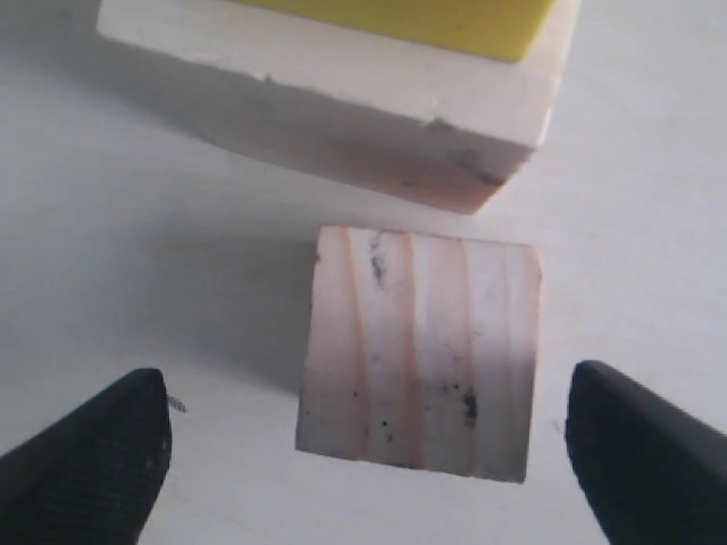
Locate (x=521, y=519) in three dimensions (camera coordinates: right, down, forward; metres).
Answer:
(0.047, 0.078, 0.165)

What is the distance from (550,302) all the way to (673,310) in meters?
0.04

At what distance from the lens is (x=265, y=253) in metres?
0.17

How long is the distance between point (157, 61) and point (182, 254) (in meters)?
0.09

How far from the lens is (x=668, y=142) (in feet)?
0.56

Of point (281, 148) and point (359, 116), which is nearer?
point (359, 116)

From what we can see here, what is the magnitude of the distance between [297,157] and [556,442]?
0.11 meters

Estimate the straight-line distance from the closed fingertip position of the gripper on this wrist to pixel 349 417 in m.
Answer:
0.005

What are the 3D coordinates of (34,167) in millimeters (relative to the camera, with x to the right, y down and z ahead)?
(-105, -27, 182)

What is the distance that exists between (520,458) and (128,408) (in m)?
0.08

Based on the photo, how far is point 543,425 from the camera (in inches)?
6.55

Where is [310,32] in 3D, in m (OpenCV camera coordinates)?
(-0.009, -0.037, 0.096)

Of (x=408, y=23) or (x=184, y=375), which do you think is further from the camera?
(x=184, y=375)

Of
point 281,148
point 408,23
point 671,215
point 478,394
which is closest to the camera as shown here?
point 408,23

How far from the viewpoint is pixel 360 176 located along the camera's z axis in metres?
0.16

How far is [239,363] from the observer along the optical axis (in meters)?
0.17

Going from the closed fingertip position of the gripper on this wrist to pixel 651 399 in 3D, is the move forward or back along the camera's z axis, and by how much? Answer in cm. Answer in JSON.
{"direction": "back", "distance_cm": 2.1}

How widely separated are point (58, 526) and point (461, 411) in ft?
0.25

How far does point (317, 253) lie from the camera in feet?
0.41

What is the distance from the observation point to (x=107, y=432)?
94mm

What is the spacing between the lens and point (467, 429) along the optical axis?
11.9cm

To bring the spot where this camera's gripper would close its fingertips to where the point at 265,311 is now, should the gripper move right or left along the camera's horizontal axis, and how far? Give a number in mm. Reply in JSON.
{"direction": "left", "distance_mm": 32}

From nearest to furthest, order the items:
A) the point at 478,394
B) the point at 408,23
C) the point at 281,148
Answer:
the point at 408,23, the point at 478,394, the point at 281,148

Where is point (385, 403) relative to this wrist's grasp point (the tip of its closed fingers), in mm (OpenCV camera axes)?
(4, -1, 0)

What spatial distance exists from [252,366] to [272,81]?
0.334ft

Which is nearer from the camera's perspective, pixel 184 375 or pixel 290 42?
pixel 290 42

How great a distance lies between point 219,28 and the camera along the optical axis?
97mm
